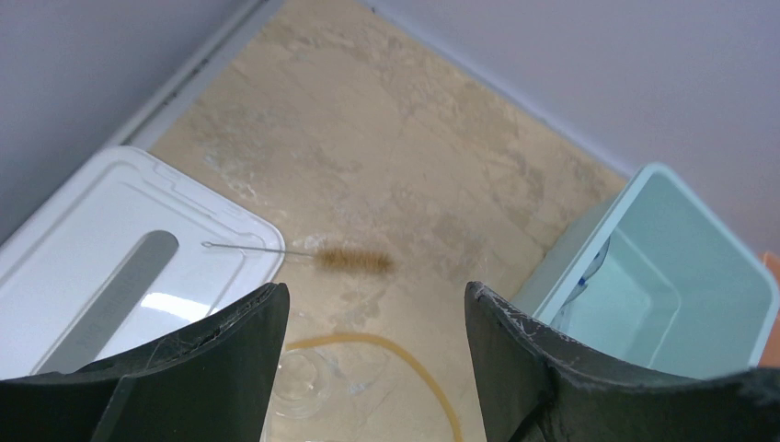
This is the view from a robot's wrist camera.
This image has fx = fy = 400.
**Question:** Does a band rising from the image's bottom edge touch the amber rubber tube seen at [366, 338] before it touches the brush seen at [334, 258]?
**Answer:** yes

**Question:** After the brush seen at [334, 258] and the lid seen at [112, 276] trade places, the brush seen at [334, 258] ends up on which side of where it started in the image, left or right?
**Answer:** left

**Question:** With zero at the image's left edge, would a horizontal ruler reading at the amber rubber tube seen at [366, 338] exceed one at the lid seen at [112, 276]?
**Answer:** yes

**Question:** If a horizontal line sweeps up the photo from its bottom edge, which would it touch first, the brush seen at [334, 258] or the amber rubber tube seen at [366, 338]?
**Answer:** the amber rubber tube

